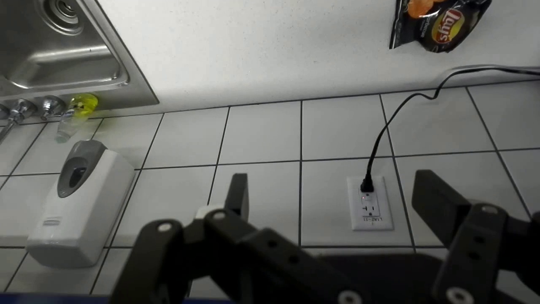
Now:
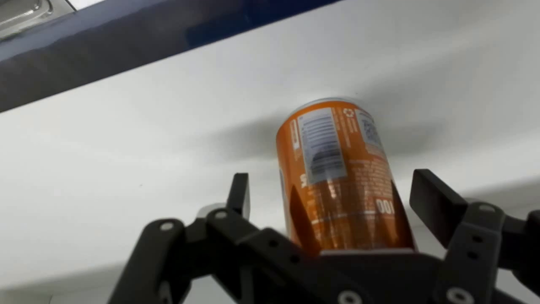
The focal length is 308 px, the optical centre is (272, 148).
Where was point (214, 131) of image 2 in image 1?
out of view
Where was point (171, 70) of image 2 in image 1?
out of view
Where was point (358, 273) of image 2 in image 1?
on the gripper
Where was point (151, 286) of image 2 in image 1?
on the gripper
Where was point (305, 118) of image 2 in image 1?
out of view
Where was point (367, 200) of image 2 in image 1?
out of view
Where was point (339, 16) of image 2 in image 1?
out of view
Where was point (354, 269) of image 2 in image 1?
on the gripper
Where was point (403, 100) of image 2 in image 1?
out of view
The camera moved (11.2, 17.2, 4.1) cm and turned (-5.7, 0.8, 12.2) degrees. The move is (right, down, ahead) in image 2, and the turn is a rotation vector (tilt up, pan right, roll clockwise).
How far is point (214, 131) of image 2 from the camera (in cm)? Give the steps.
In image 1: out of view, so can't triangulate
Estimated depth: about 17.4 cm
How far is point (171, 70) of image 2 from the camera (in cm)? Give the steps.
In image 1: out of view, so can't triangulate
Estimated depth: about 13.6 cm
